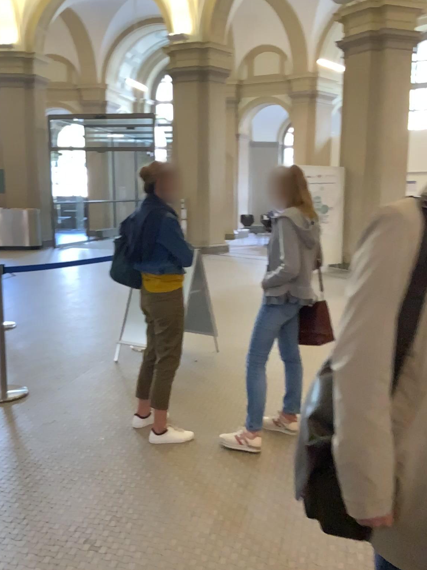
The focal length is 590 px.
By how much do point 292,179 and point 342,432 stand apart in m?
2.33

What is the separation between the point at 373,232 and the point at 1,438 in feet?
9.95

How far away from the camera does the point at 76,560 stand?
95.7 inches

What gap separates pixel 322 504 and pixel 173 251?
2193 mm

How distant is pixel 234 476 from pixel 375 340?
7.13ft

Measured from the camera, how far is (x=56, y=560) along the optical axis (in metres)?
2.43

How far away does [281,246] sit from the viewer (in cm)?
328

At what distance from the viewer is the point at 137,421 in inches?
151

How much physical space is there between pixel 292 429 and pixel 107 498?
1.28m

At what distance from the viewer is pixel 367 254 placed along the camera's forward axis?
1255 millimetres

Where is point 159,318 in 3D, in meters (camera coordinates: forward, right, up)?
(3.48, -0.32, -0.20)

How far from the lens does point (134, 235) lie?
3.41m

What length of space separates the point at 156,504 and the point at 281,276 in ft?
4.50

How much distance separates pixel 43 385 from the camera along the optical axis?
4535 mm

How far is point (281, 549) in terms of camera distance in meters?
2.49

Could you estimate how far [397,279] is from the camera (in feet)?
3.84

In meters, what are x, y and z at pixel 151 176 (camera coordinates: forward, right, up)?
(3.38, -0.35, 0.61)

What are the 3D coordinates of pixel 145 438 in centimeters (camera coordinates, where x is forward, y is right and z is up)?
(358, -41, -92)
